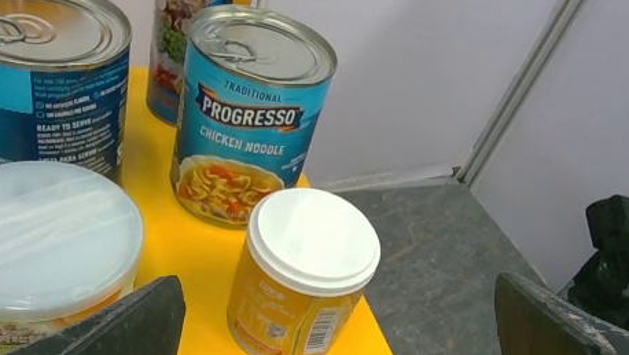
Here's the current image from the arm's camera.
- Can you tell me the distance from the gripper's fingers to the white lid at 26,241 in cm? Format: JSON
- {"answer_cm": 12.0}
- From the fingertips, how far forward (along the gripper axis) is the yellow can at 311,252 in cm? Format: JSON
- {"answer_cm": 6.6}
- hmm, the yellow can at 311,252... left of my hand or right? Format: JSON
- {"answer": "left"}
